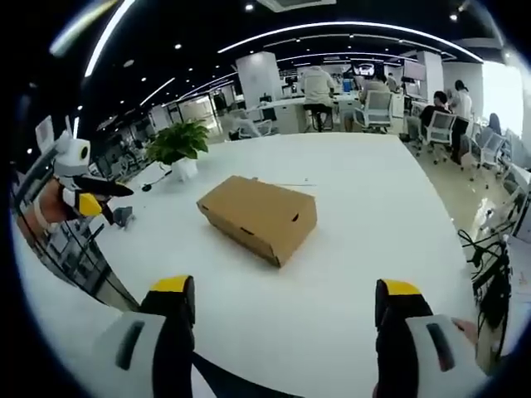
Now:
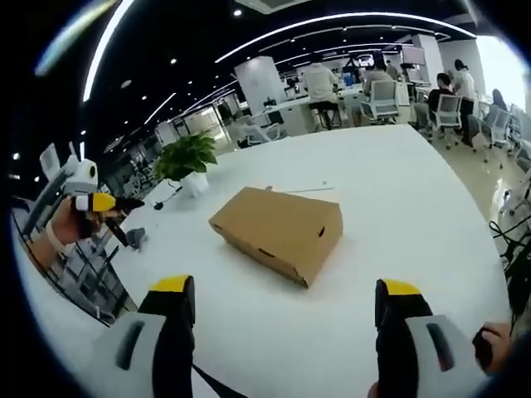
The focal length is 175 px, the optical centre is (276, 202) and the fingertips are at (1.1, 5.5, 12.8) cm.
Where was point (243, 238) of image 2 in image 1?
[227, 217]
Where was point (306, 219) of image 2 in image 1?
[284, 206]
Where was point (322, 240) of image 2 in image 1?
[296, 225]
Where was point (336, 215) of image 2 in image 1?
[311, 206]
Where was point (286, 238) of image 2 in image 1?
[265, 220]
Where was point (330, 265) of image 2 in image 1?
[303, 251]
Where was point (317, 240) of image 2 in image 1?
[291, 224]
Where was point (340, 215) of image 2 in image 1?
[314, 206]
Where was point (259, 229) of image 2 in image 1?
[242, 211]
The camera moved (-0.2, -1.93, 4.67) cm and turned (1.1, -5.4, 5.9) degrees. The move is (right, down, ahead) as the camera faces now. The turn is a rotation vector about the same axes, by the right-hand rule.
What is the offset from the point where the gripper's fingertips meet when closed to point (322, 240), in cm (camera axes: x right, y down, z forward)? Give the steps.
In image 1: (296, 225)
Lens distortion: too large to triangulate
Depth by eye ≈ 29.7 cm
Right of the camera ≈ 8.1 cm
Down from the camera ≈ 6.6 cm
Offset = (right, down, depth) − fingertips = (8.1, 6.6, 29.7) − (1.1, 5.5, 12.8) = (7.0, 1.1, 16.9) cm
Would closing now pinch that exact spot? no
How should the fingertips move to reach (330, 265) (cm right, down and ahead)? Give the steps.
In image 1: (303, 251)
Lens distortion: too large to triangulate
Depth by eye ≈ 32.4 cm
Right of the camera ≈ 10.9 cm
Down from the camera ≈ 12.7 cm
Offset = (right, down, depth) − fingertips = (10.9, 12.7, 32.4) − (1.1, 5.5, 12.8) = (9.8, 7.2, 19.6) cm
Would closing now pinch that exact spot? no
